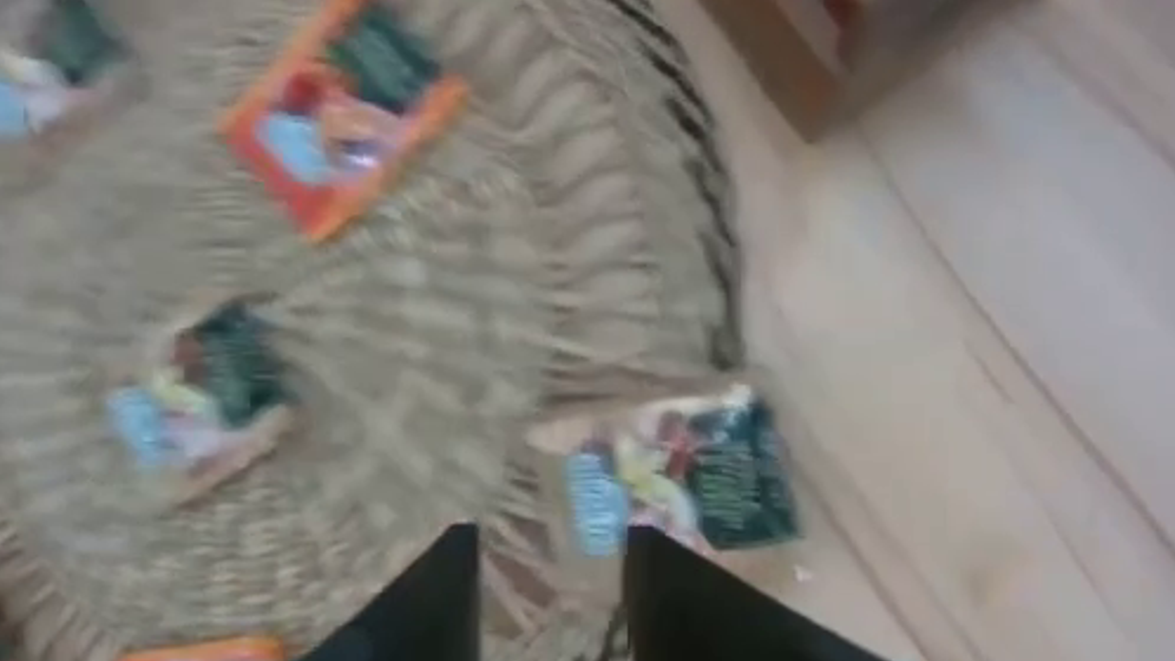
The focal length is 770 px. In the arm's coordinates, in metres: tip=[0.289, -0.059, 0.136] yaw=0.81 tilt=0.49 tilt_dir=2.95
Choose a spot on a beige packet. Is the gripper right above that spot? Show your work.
Beige packet: pixel (680, 470)
Going straight down, the gripper lands at: (635, 498)
Error right in the image ≈ 0.014 m
Error up in the image ≈ 0.009 m
Image right, in the arm's axes = (cos(yaw), sin(yaw)) = (cos(0.81), sin(0.81)) = (0.689, 0.724)
Image up, in the arm's axes = (-sin(yaw), cos(yaw)) = (-0.724, 0.689)
Move = error right × image right + error up × image up = 0.014 × (0.689, 0.724) + 0.009 × (-0.724, 0.689) = (0.003, 0.016) m
New position = tip + move = (0.289, -0.059) + (0.003, 0.016) = (0.292, -0.043) m
Distance to move = √(0.003² + 0.016²) = 0.016 m
Lined up (within 0.02 m)? 0.016 < 0.02, so yes
